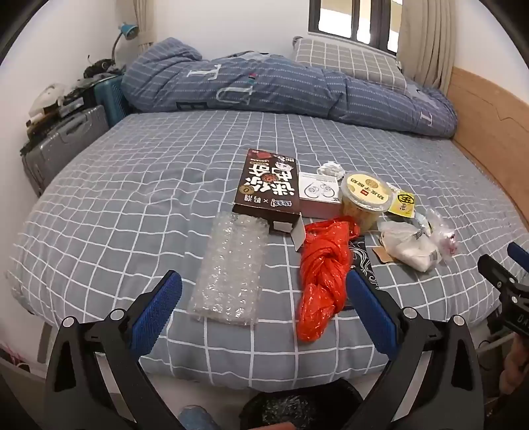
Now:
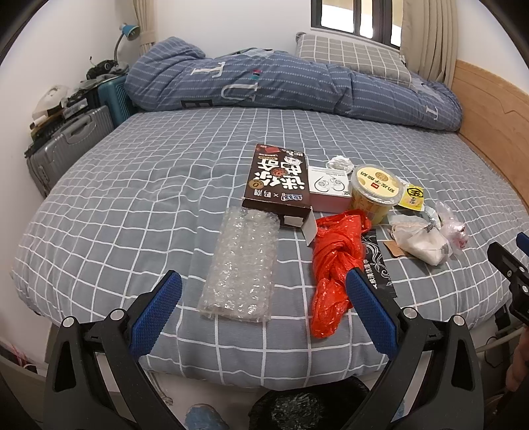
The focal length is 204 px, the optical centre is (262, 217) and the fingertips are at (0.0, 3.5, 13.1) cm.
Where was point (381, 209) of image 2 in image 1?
[370, 216]
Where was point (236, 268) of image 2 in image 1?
[225, 272]
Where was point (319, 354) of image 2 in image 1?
[306, 357]
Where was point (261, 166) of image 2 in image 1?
[252, 171]
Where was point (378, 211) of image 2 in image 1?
[368, 218]
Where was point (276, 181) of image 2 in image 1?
[266, 187]
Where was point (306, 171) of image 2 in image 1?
[297, 177]
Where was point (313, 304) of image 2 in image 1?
[300, 308]
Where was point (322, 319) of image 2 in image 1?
[308, 323]
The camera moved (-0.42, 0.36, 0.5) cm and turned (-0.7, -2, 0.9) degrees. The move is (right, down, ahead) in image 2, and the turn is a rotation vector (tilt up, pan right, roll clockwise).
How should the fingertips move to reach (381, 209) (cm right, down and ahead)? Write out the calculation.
Match in image 1: (370, 216)
Lens distortion: too large to triangulate
Depth by eye ≈ 26.3 cm
Right of the camera ≈ 17.4 cm
Down from the camera ≈ -1.1 cm
Offset = (right, down, depth) − fingertips = (17.4, -1.1, 26.3) − (0.0, 3.5, 13.1) = (17.4, -4.6, 13.2) cm
Would the fingertips close on that exact spot? no
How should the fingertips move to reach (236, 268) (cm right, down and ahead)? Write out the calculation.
Match in image 1: (225, 272)
Lens distortion: small
With the camera's turn undone = (225, 272) rotated by (0.7, 2, -0.9) degrees = (233, 270)
Shift in x = 233 − 236 = -3 px, too small to triangulate
Depth by eye ≈ 21.2 cm
Right of the camera ≈ -2.8 cm
Down from the camera ≈ 5.5 cm
Offset = (right, down, depth) − fingertips = (-2.8, 5.5, 21.2) − (0.0, 3.5, 13.1) = (-2.8, 2.0, 8.1) cm
Would the fingertips close on that exact spot? no
